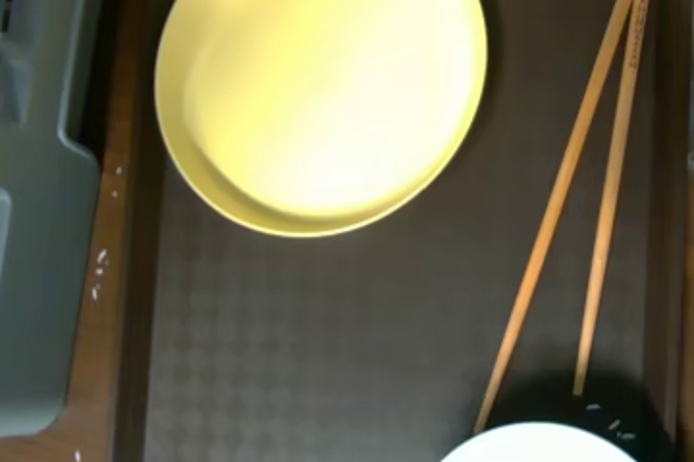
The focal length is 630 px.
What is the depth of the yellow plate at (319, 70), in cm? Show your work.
True size ~ 17.9 cm
Edge pixels: (157, 102), (477, 102)
Apparent size = 477 - 157 = 320 px
Depth = focal length * true size / apparent size = 630 * 17.9 / 320 = 35.2 cm
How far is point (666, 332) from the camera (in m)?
0.308
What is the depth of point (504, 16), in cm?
33.3
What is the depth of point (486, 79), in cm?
33.3
